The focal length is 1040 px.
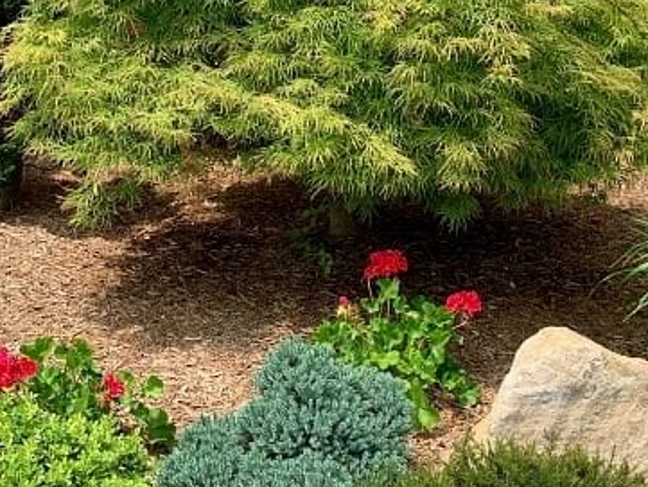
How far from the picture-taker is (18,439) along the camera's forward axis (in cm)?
230

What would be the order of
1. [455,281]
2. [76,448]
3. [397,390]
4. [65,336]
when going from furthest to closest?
[455,281] > [65,336] > [397,390] > [76,448]

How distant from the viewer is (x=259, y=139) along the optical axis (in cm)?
353

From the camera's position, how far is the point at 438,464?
2916mm

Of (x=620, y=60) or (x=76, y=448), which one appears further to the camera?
(x=620, y=60)

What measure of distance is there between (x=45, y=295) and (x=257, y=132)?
111cm

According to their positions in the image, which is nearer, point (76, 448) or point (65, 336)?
point (76, 448)

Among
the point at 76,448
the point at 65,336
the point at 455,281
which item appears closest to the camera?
the point at 76,448

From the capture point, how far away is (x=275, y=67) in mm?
3430

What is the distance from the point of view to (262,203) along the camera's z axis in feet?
15.9

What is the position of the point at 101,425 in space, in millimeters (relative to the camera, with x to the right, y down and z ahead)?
(-534, 433, 2444)

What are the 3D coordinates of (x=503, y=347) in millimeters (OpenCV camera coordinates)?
(626, 367, 3673)

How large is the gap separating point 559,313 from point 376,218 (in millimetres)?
955

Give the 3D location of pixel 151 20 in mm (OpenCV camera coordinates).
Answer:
(-605, -772, 3705)

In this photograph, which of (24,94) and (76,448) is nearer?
(76,448)

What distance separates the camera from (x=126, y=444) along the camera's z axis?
241cm

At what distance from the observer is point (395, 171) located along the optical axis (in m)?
3.33

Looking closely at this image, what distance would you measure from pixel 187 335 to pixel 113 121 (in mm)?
766

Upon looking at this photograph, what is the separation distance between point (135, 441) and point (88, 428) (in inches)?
4.9

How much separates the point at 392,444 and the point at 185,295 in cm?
136

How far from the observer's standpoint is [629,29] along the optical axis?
373cm

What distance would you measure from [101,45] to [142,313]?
0.94 meters

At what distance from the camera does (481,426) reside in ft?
9.62
